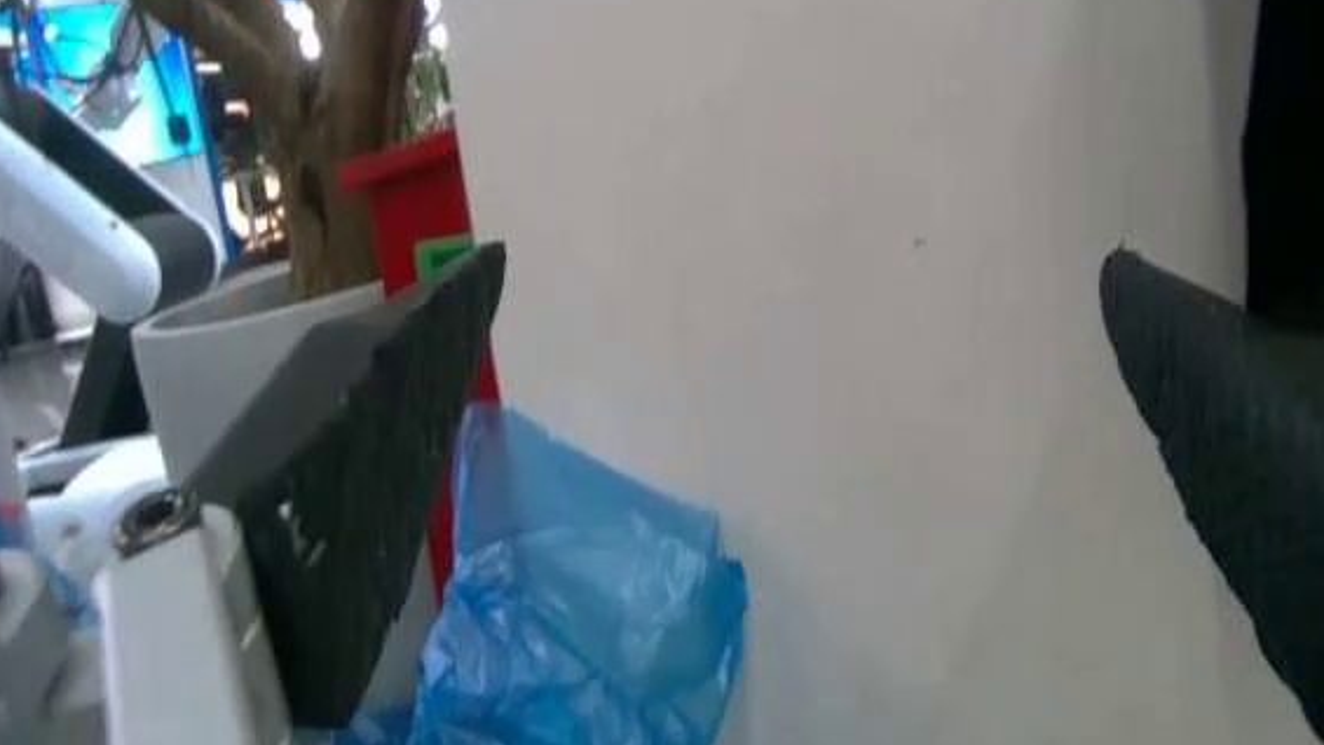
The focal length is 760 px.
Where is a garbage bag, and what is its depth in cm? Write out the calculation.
Position in the image: (584, 647)
Endpoints: (439, 620), (725, 703)
Size in the image = √((725 − 439)² + (703 − 620)²) = 298 px
Real size ≈ 17.0 cm
Distance from the camera = focal length × real size ÷ size in the image = 760 × 17.0 ÷ 298 = 43.4 cm
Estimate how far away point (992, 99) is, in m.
0.417
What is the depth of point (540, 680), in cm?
39.0
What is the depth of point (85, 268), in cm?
131.4
